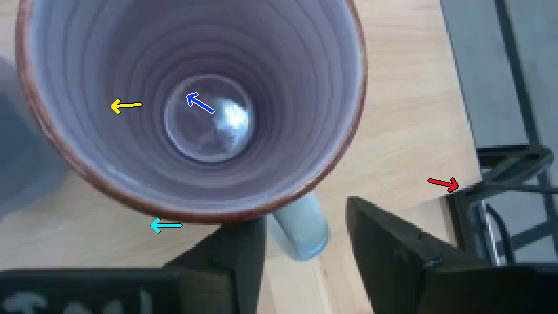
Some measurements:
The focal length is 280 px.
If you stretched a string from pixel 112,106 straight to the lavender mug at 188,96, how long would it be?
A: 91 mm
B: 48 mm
B
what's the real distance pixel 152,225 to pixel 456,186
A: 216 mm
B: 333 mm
A
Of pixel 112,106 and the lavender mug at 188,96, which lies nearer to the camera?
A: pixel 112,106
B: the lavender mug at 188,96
A
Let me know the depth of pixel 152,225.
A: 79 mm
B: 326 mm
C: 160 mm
C
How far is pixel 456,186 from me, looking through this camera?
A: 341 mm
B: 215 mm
B
